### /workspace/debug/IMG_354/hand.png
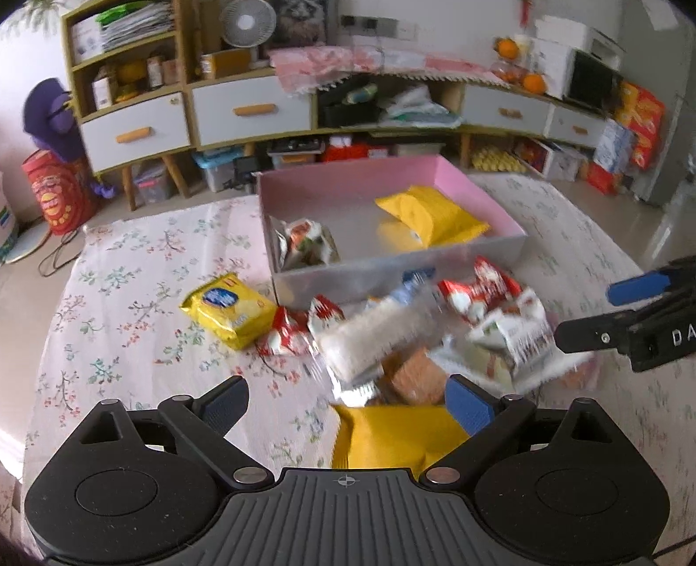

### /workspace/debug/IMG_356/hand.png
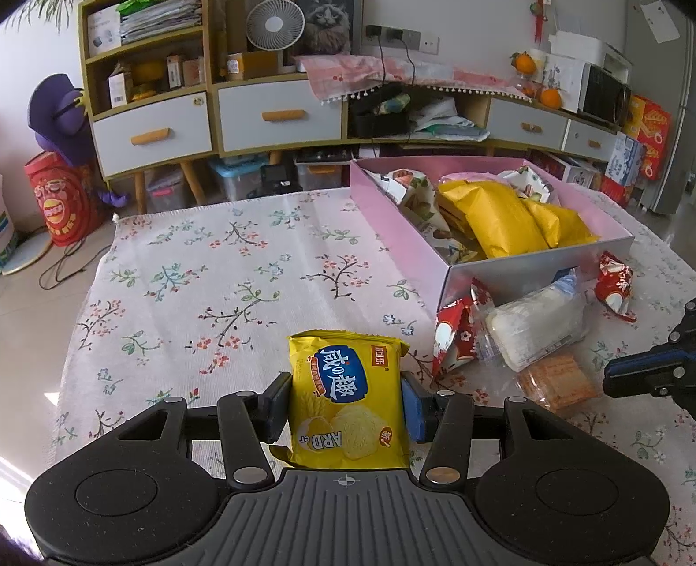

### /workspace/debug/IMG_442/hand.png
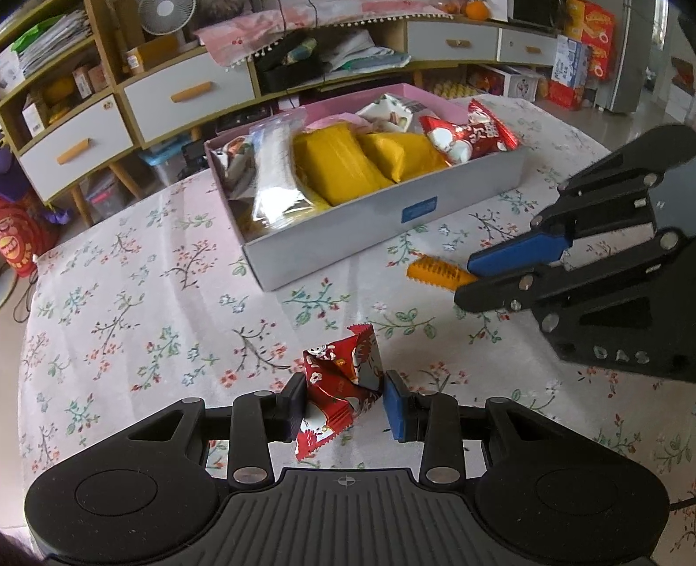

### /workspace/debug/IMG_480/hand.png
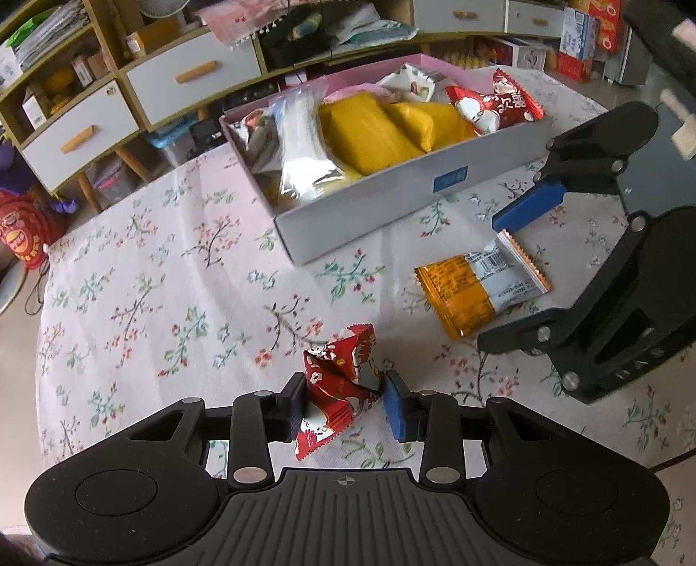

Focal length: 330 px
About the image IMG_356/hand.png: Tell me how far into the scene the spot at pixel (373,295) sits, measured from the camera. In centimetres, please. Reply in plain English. Estimated at 24.0 cm.
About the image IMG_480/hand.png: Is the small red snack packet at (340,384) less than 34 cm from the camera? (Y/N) Y
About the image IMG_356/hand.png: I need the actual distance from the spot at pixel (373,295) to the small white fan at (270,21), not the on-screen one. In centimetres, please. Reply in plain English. Looks like 100.1 cm.
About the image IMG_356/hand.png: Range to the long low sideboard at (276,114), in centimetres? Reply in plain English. Roughly 85.1 cm from the viewpoint.
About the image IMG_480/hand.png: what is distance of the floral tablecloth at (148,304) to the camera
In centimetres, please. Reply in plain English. It's about 22.3 cm away.
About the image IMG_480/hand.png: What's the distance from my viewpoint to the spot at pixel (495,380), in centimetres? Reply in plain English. Maybe 16.0 cm.
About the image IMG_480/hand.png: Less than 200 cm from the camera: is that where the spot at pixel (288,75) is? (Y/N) Y
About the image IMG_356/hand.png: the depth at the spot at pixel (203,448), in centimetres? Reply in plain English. The camera is 14.4 cm from the spot at pixel (203,448).
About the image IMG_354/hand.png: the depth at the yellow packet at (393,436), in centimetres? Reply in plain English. That's 15.5 cm.
